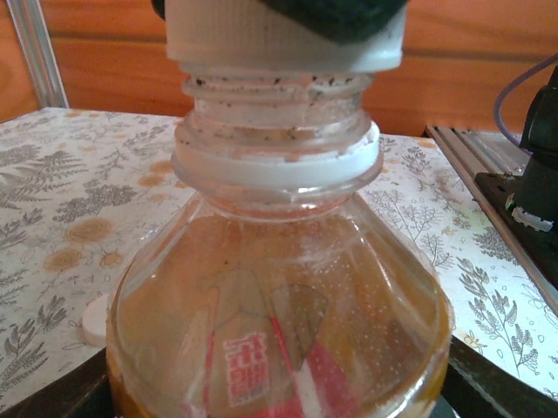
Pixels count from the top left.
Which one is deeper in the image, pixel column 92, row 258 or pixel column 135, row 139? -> Pixel column 135, row 139
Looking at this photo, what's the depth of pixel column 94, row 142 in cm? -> 49.3 centimetres
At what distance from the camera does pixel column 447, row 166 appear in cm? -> 46.9 centimetres
